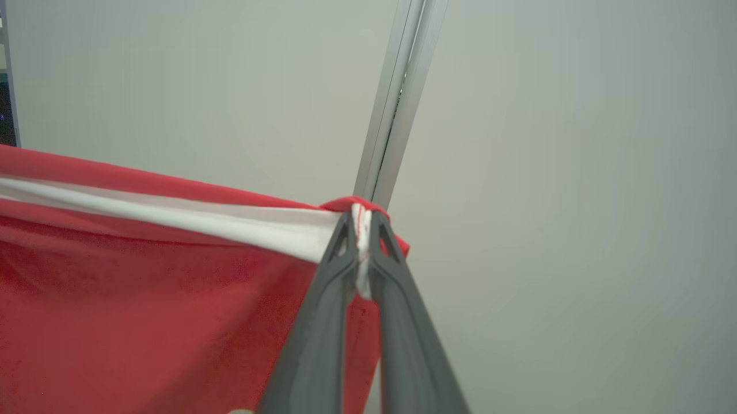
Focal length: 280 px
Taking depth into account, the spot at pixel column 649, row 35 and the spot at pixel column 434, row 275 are forty-seven centimetres apart.
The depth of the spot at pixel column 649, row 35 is thirty-seven centimetres.
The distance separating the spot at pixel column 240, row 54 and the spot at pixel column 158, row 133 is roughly twenty-five centimetres.
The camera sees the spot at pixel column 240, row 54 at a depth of fifty centimetres.
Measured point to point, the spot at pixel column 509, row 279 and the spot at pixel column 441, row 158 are twenty-four centimetres apart.
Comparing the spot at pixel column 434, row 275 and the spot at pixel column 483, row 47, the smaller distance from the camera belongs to the spot at pixel column 483, row 47.
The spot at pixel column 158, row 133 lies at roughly fifty-seven centimetres from the camera.
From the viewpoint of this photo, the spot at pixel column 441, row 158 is forty-seven centimetres away.
